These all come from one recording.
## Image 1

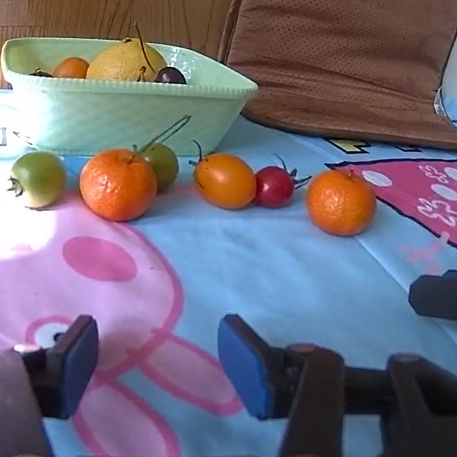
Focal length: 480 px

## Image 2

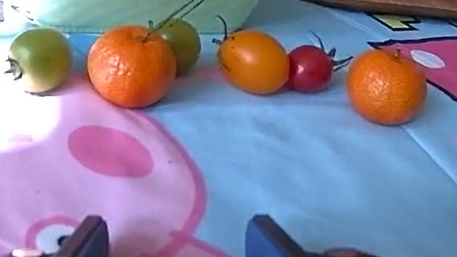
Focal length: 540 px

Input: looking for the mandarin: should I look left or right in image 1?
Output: left
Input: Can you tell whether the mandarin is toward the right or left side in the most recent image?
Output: left
